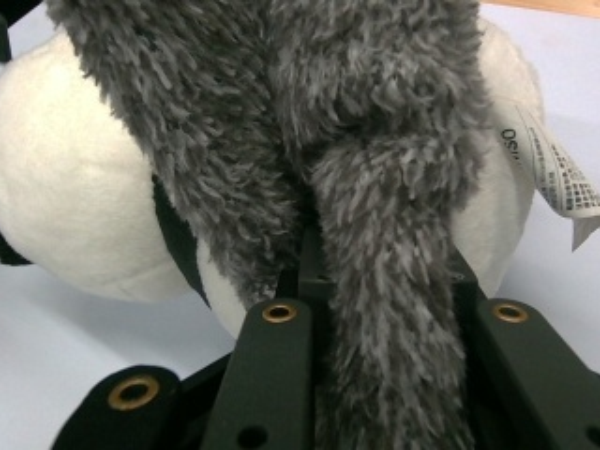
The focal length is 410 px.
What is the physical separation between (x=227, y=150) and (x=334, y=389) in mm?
53

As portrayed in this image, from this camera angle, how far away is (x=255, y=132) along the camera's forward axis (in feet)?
0.294

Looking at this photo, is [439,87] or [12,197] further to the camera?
[12,197]

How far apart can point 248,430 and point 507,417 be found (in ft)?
0.132

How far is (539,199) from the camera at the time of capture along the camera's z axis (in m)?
0.204

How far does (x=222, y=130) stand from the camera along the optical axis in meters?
0.087

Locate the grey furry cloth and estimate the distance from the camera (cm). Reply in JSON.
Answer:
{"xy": [315, 120], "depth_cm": 8.1}

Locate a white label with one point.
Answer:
[563,184]

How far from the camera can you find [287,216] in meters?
0.096

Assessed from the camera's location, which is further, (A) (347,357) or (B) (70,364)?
(B) (70,364)

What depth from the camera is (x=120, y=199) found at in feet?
0.489

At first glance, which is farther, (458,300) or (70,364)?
(70,364)

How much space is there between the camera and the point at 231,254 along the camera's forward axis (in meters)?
0.097

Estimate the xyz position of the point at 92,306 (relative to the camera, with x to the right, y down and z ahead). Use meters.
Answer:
(-0.120, 0.048, 0.248)

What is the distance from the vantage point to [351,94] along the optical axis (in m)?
0.075

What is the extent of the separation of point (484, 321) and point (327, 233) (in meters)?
0.033

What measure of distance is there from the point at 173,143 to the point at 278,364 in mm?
51

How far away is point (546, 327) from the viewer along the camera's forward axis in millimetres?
65

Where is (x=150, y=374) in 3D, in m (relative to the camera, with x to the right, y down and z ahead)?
(-0.022, 0.022, 0.063)
